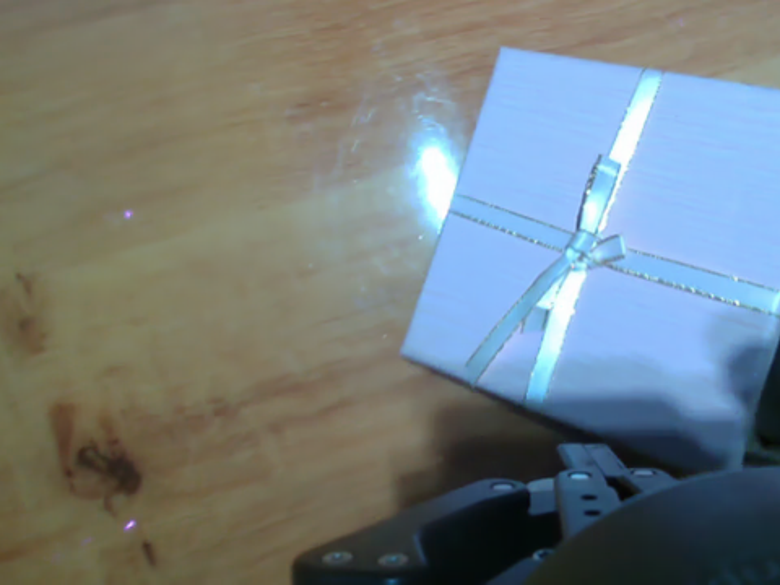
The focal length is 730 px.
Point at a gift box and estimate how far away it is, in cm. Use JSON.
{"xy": [645, 186], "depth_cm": 30.2}
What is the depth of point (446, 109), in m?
0.37
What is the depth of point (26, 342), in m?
0.37
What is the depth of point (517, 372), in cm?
31.4
